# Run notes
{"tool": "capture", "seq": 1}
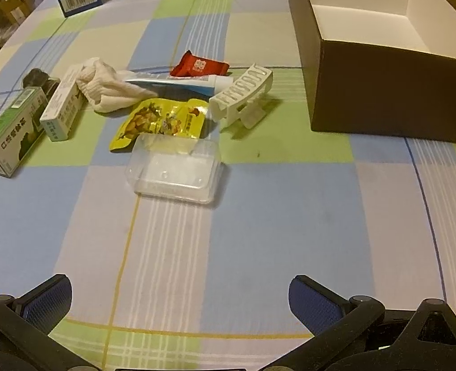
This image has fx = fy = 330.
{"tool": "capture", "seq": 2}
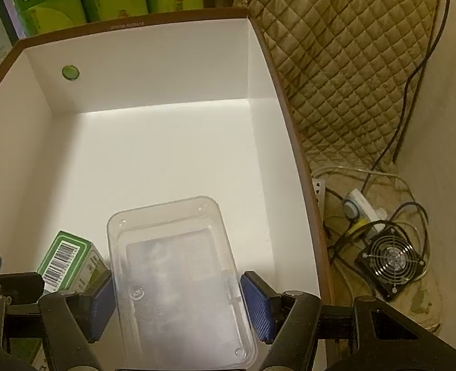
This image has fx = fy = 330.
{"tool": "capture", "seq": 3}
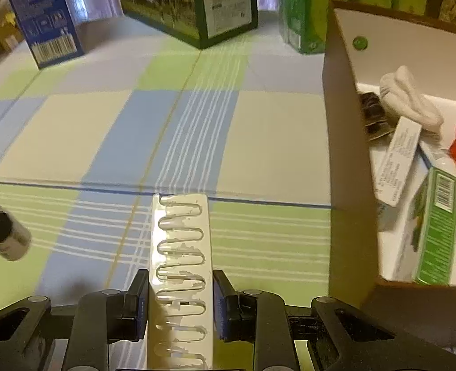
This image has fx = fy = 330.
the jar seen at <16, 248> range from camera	178 mm.
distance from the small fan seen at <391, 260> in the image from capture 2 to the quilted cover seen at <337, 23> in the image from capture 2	435 mm.
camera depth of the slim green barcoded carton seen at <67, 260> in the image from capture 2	202 mm.
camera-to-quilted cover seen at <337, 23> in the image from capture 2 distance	514 mm.
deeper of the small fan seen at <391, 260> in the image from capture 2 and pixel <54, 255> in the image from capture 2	The small fan seen at <391, 260> in the image from capture 2.
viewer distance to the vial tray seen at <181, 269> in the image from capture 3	131 mm.
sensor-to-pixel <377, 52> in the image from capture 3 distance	380 mm.
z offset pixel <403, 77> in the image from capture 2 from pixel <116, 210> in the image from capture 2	292 mm.
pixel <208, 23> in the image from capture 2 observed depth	303 mm.
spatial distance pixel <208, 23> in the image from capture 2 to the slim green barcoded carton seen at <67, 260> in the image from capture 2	250 mm.
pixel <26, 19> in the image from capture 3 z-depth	435 mm.
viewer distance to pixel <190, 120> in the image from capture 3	392 mm.
